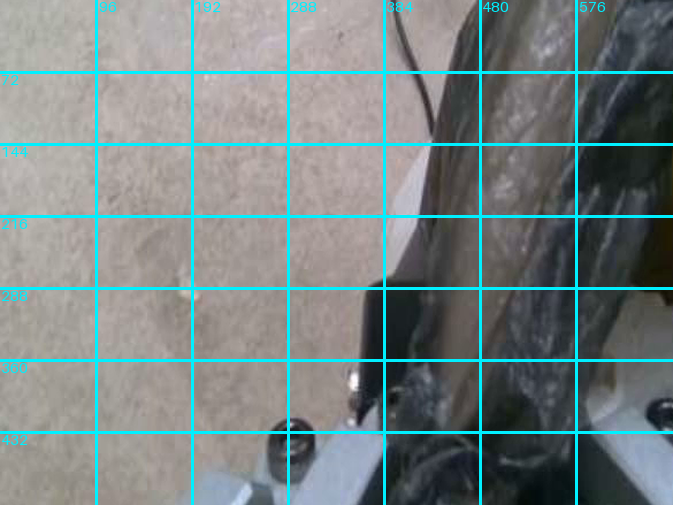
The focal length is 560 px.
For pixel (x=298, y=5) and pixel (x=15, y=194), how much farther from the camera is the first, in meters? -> approx. 0.08 meters
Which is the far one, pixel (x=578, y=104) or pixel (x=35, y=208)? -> pixel (x=35, y=208)
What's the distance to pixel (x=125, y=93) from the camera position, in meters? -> approx. 0.52 meters
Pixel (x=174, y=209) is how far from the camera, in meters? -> approx. 0.45 meters
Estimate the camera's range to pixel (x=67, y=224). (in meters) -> approx. 0.46 meters
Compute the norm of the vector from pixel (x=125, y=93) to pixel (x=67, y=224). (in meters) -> approx. 0.11 meters
